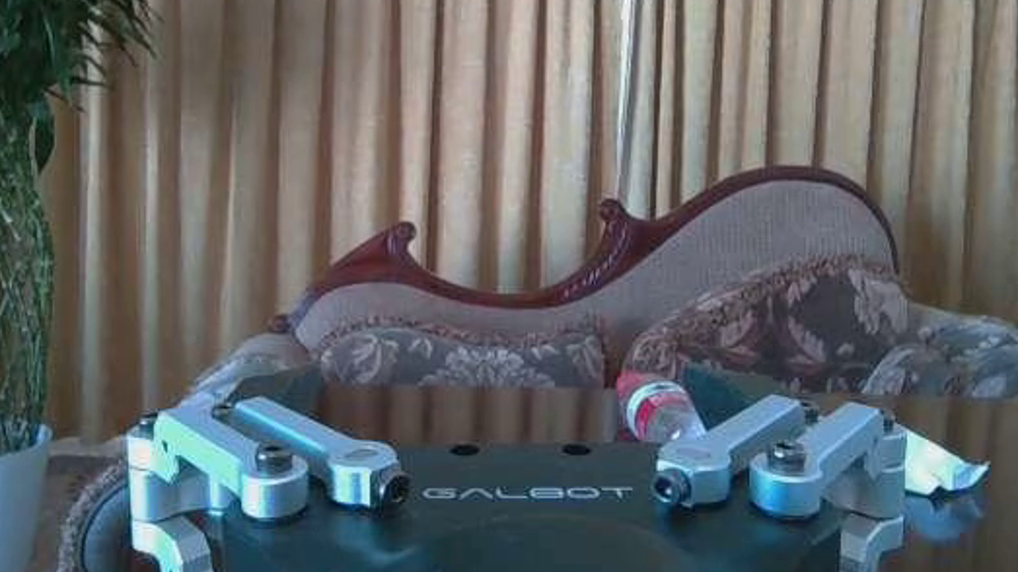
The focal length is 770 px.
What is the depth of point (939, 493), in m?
0.63
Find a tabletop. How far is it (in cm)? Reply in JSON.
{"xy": [1007, 522], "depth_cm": 58.0}
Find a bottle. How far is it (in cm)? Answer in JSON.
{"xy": [660, 407], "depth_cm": 67.6}
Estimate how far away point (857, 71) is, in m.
2.66
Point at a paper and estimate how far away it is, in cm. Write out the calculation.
Location: (941, 465)
Edge pixels: (928, 494), (947, 450)
Apparent size = sqrt((947 - 928)**2 + (494 - 450)**2) = 48 px
True size ~ 4.0 cm
Distance from the camera = focal length * true size / apparent size = 770 * 4.0 / 48 = 64.2 cm
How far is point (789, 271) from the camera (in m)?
1.85
